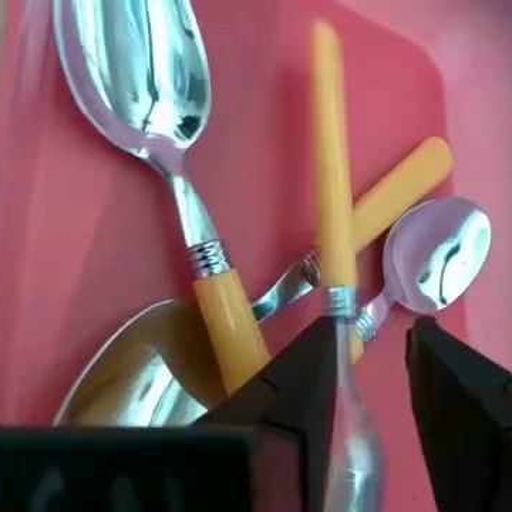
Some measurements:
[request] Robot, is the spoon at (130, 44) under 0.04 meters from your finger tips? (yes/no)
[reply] no
